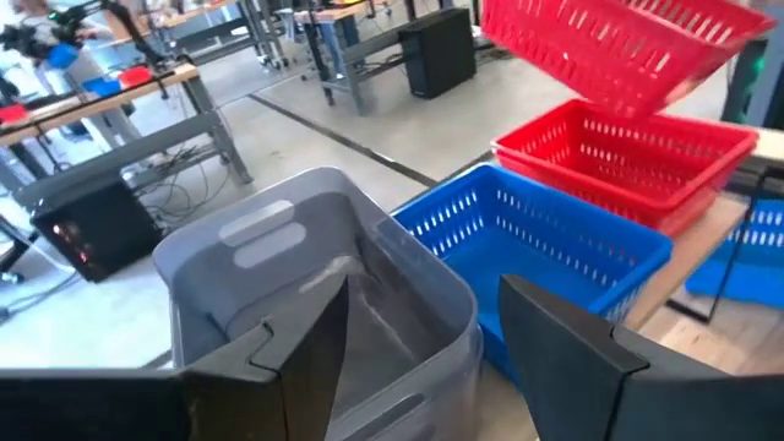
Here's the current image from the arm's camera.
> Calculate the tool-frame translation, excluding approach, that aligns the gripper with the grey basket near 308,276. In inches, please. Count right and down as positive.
(-3.2, 3.8)
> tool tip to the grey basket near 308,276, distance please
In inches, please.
9.2
